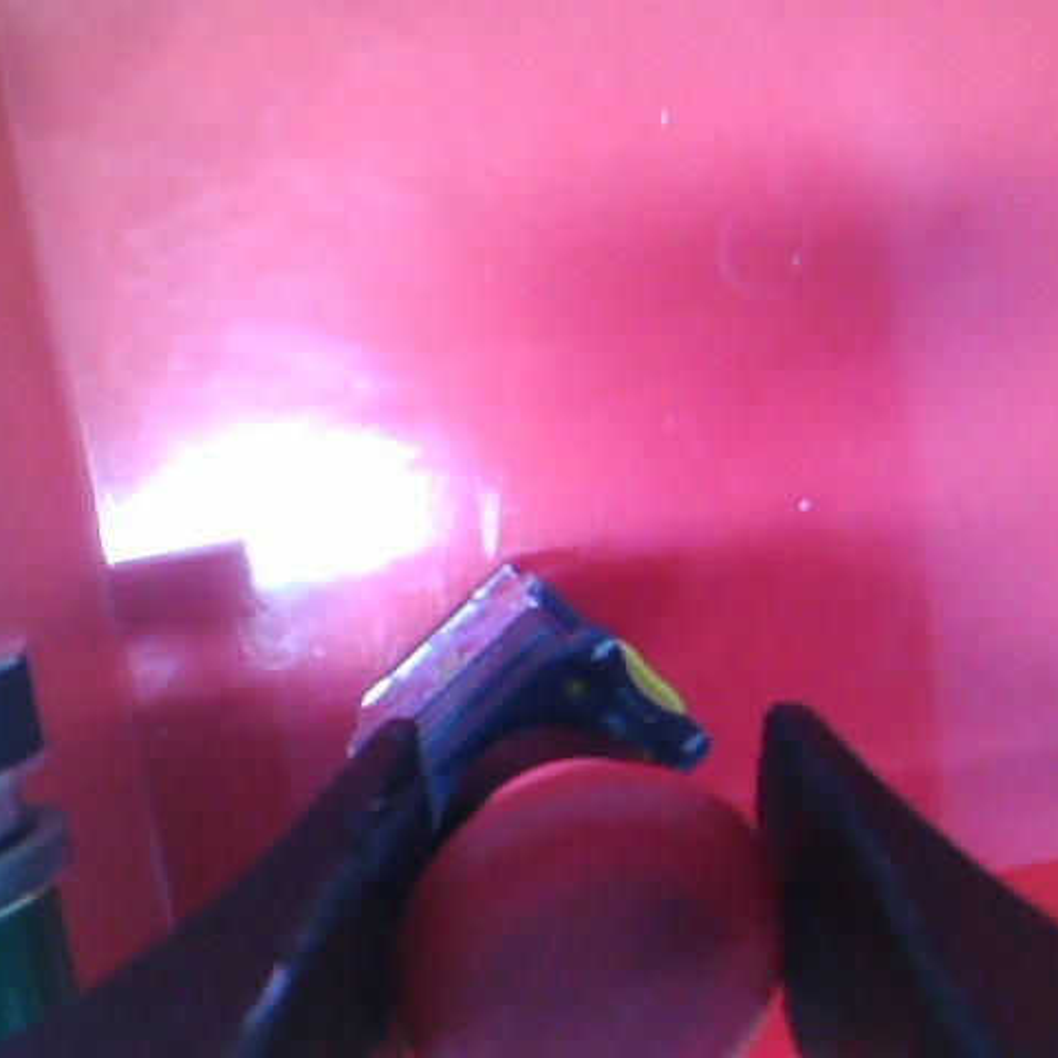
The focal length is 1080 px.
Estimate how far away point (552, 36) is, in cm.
17.0
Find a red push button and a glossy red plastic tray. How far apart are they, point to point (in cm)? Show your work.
Red push button: pixel (598, 900), depth ≈ 9.5 cm
Glossy red plastic tray: pixel (660, 287), depth ≈ 17.4 cm
Gap in the image plane ≈ 7.0 cm
Depth gap = 17.4 - 9.5 = 7.9 cm
Distance = sqrt(gap in the image plane^2 + depth gap^2) = sqrt(7.0^2 + 7.9^2) = 10.6 cm
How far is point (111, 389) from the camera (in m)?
0.168
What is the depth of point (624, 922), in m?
0.096
